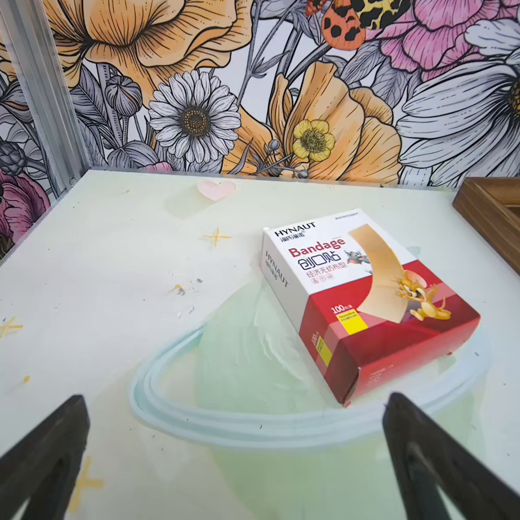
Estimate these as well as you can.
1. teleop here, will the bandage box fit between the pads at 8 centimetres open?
No.
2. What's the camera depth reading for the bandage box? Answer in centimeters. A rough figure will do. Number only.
20
